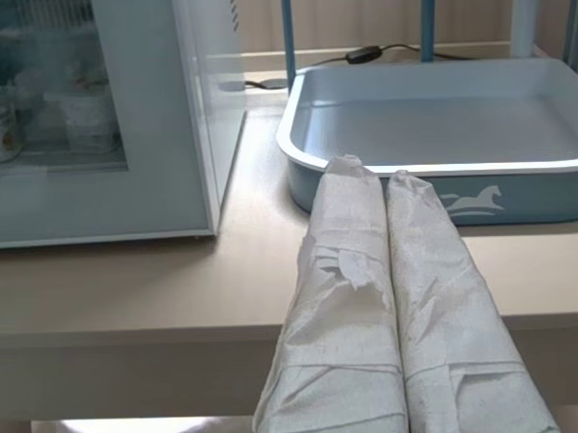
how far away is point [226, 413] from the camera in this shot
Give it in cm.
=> 51.3
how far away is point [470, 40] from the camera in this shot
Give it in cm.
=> 101.5
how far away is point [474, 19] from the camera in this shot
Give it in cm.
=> 100.7
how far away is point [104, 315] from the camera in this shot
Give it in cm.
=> 48.4
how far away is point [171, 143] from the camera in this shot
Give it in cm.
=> 51.2
